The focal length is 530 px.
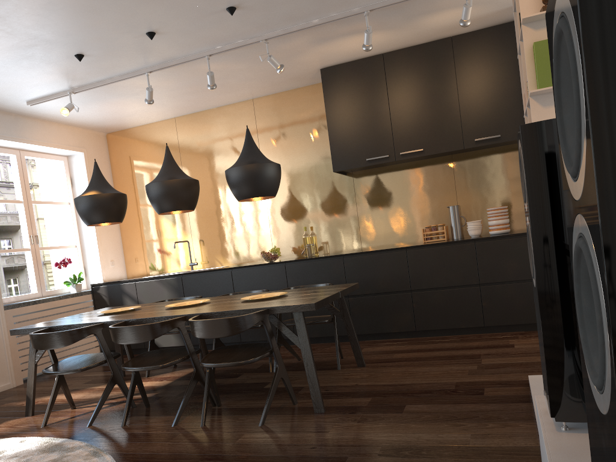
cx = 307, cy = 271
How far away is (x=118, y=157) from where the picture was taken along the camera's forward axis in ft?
22.7

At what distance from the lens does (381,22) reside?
14.6ft

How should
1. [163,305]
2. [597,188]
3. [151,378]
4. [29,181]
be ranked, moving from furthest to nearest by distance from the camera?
[29,181]
[151,378]
[163,305]
[597,188]

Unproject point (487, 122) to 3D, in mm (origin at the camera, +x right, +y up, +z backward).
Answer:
(1664, 1377, -4931)

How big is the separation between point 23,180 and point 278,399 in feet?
13.7

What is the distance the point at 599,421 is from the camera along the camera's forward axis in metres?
0.67

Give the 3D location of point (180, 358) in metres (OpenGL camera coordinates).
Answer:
(-0.84, -0.58, -3.50)

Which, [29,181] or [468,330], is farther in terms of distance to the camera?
[29,181]

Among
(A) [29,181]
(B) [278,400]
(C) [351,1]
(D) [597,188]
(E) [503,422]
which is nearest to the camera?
(D) [597,188]

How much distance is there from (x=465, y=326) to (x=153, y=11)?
3.67m

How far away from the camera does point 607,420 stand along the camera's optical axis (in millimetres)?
607

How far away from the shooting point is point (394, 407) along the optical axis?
3190 millimetres

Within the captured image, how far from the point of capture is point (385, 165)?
5.67 meters

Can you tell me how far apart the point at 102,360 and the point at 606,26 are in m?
3.86

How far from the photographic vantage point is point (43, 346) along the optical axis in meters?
3.62

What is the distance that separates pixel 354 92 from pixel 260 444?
12.2 ft

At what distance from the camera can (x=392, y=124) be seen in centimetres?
522

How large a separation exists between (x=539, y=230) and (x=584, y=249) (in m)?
1.15

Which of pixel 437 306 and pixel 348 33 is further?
pixel 437 306

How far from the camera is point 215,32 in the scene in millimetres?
4219

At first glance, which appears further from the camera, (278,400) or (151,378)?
(151,378)

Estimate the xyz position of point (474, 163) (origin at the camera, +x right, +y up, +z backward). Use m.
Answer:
(1.71, 1.10, -5.45)

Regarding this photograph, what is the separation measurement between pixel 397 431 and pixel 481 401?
619mm
